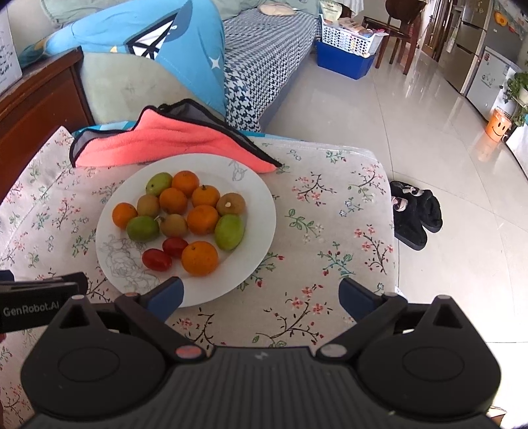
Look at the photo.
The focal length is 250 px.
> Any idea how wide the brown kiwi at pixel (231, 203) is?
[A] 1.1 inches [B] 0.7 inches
[A]
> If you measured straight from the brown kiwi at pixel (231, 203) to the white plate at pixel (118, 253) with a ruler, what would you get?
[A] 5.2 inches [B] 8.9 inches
[A]
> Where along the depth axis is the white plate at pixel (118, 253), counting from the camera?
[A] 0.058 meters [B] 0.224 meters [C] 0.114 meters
[B]
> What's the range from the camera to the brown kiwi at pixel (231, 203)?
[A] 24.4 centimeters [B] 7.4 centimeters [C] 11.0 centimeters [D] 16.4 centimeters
[A]
